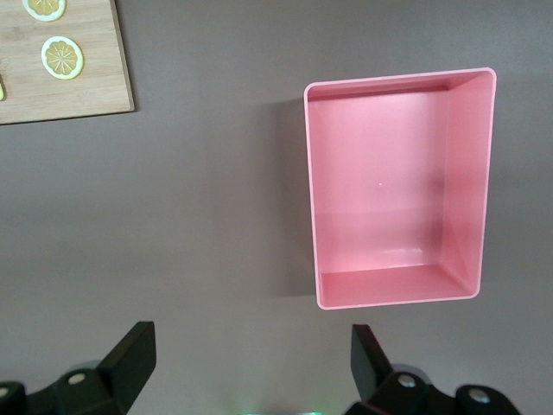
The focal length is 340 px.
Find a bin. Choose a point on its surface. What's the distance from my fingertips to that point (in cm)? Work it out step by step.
Where the fingertips would meet: pixel (256, 330), depth ~ 16.4 cm
Bin: pixel (397, 290), depth ~ 52.2 cm
Ahead = object depth - fingertip depth = 52.2 - 16.4 = 35.8 cm
Right of the fingertips ~ 19.8 cm
Down from the fingertips ~ 6.7 cm
Distance = sqrt(ahead**2 + right**2 + down**2) = sqrt(35.8**2 + 19.8**2 + 6.7**2) = 41.5 cm
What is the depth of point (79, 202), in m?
0.564
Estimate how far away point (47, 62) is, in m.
0.493
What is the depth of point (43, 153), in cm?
54.2
